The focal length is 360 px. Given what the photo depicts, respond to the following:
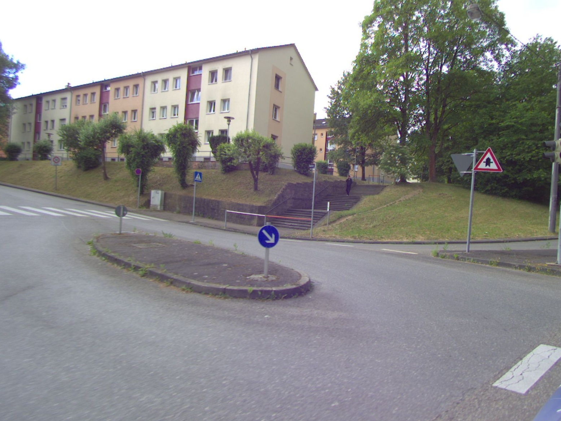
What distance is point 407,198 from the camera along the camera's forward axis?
87.6 ft

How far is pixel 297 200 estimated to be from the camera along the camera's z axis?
25.8 m

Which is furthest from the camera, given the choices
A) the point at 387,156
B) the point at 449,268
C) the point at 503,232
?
the point at 387,156

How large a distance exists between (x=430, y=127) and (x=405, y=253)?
3062cm

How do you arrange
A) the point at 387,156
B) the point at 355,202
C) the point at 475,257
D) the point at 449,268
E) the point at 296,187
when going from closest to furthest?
1. the point at 449,268
2. the point at 475,257
3. the point at 296,187
4. the point at 355,202
5. the point at 387,156

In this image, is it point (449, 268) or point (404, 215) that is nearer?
point (449, 268)

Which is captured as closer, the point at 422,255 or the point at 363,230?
the point at 422,255

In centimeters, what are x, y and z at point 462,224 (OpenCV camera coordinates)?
(1081, 78, 2090)

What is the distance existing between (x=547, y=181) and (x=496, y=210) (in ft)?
24.7

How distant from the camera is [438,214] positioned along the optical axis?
23714mm

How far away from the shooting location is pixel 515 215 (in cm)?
2411

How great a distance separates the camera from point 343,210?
937 inches

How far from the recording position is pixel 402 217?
21790mm

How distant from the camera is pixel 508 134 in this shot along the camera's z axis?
93.4 ft

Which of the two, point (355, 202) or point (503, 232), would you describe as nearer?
point (503, 232)

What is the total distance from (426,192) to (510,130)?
313 inches

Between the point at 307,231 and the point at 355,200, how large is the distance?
9423 mm

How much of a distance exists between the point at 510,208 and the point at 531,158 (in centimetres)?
619

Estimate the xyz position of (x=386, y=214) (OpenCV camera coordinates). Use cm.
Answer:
(675, 21, 2236)

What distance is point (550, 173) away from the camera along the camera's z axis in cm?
2690

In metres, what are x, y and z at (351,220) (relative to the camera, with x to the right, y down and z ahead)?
(4.38, 0.56, 21.61)

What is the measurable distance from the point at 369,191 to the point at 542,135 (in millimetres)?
13718

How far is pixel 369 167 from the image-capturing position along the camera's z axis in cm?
6120
